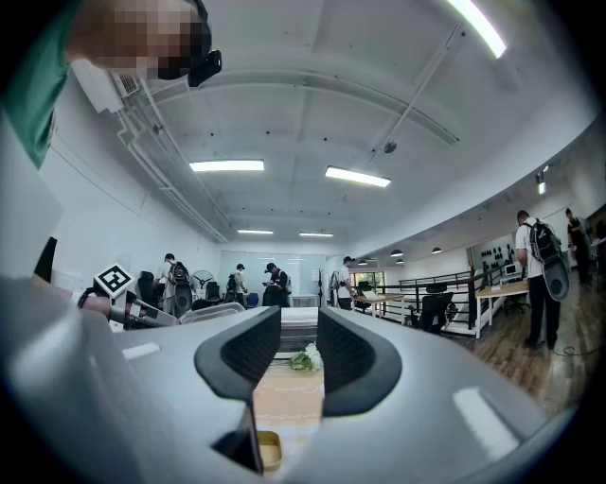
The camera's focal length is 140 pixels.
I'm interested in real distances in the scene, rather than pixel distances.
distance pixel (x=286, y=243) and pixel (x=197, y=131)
About 474 centimetres

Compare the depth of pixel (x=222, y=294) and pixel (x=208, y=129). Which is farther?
Pixel (x=222, y=294)

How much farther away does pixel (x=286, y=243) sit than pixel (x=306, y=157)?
About 305 centimetres

